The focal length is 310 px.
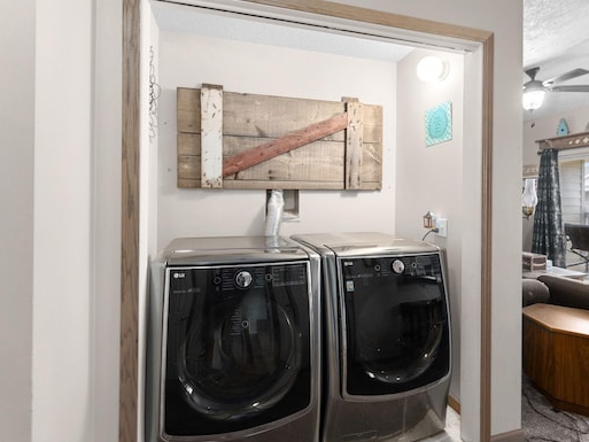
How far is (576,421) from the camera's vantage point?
169cm

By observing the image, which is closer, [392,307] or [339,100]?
[392,307]

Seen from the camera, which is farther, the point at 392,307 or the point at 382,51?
the point at 382,51

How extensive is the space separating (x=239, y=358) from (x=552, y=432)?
1.74 metres

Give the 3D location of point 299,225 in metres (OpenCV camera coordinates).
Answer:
(0.04, 0.03, 2.27)

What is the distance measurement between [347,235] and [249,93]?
3.88ft

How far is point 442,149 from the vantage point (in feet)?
6.16

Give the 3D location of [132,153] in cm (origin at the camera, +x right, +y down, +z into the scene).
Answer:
(-57, -24, 111)

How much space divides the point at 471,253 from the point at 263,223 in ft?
4.29

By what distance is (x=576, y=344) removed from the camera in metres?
1.69

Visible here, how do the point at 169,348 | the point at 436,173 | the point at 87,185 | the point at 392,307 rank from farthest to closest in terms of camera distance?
the point at 436,173, the point at 392,307, the point at 169,348, the point at 87,185

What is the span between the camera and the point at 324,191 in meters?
2.30

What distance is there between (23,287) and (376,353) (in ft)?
4.44

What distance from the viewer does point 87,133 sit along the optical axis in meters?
1.04

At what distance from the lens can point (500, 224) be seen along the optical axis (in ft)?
4.81

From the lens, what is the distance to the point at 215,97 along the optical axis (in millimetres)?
2031

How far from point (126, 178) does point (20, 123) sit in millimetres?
408

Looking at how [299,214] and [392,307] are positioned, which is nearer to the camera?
[392,307]

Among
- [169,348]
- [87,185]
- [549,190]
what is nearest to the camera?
[87,185]

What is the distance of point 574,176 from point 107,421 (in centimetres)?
611

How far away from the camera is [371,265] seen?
1506mm

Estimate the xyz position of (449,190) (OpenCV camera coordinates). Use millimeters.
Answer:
(938, -188, 1824)

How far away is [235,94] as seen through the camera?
2.09 meters
